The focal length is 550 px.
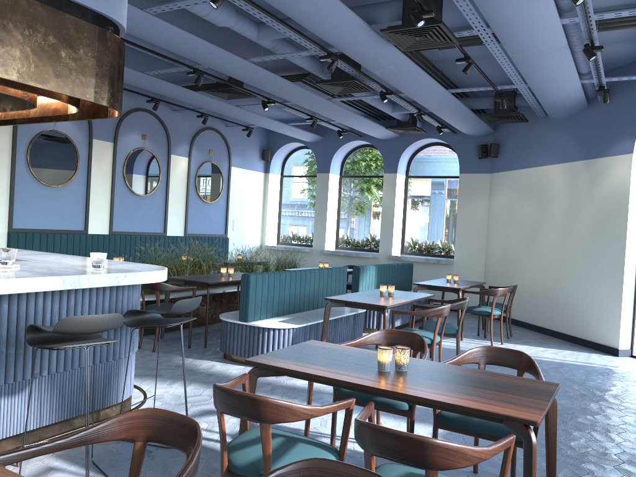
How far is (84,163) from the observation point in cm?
875

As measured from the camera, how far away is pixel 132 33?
5814 mm

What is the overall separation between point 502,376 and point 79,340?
2.24 m

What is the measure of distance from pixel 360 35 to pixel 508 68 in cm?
210

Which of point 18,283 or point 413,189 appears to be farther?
point 413,189

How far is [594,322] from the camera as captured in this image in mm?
7710

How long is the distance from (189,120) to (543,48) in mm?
7050

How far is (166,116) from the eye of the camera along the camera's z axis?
10.2m

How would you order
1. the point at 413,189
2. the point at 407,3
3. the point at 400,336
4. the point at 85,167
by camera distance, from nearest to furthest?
the point at 400,336, the point at 407,3, the point at 85,167, the point at 413,189

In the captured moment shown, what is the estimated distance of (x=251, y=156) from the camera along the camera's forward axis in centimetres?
1248

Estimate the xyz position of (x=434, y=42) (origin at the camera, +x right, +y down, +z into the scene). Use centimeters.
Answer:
(116, -195, 548)

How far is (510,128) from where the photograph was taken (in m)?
9.88

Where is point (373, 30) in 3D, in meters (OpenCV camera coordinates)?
(0.55, -2.07, 5.50)

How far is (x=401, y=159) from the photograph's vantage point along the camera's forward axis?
11411 millimetres

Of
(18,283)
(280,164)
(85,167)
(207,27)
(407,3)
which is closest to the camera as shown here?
(18,283)

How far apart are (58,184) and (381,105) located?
530 centimetres

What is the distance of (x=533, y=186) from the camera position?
30.0ft

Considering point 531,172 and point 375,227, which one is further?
point 375,227

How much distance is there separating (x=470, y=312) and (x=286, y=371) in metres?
5.58

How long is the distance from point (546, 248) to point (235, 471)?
7.62 m

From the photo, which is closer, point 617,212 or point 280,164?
point 617,212

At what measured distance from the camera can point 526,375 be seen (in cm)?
597

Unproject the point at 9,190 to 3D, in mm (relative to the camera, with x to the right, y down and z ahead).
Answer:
(-4331, -667, 7736)
